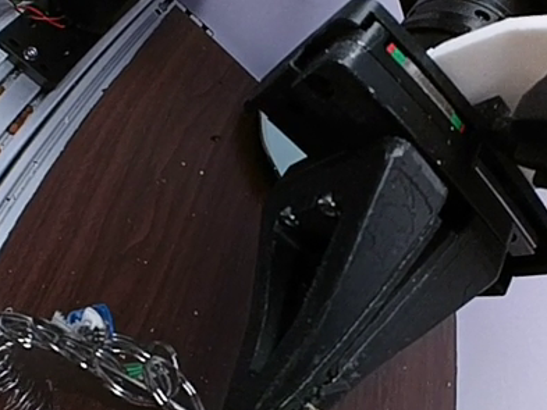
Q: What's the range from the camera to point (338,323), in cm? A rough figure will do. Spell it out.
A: Ten centimetres.
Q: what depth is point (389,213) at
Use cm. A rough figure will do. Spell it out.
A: Ten centimetres.
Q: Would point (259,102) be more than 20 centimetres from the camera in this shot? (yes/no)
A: No.
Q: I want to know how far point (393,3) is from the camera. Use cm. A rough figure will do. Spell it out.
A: Fifty-six centimetres.
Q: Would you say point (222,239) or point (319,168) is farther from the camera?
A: Point (222,239).
